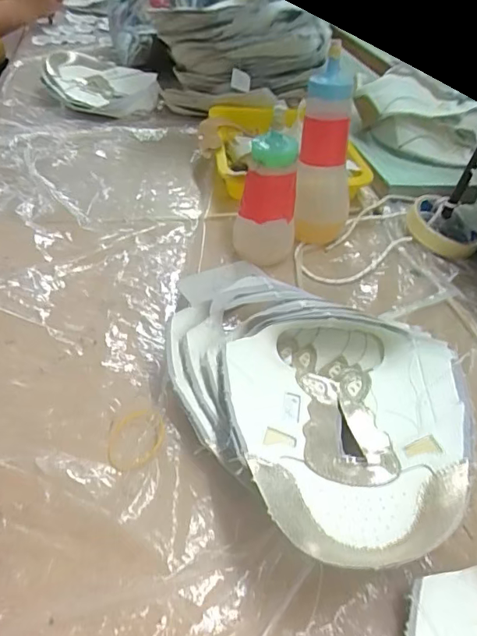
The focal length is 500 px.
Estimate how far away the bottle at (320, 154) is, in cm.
53.9
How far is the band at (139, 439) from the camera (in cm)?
36.2
